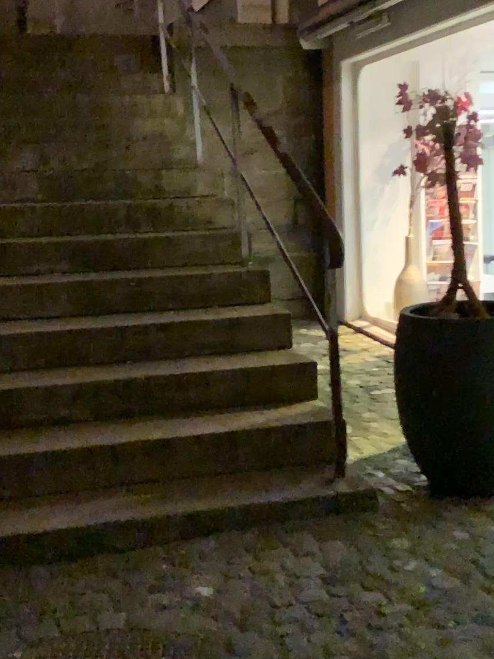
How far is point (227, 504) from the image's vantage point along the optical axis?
3309 millimetres

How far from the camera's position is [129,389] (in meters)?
3.80

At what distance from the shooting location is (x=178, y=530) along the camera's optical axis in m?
3.24

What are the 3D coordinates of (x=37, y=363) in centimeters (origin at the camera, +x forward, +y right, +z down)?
(384, -86, 14)

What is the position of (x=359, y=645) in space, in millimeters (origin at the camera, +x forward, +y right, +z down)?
(2515, 292, 821)

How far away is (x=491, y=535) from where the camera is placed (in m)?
3.13

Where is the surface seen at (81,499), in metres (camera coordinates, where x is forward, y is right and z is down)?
(3.29, -0.58, 0.59)

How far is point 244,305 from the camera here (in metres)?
4.32

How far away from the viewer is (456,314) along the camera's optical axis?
3437 millimetres

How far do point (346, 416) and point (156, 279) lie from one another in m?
1.12

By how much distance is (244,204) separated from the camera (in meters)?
4.56

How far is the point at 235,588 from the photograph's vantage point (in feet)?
9.38

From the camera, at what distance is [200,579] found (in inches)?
115
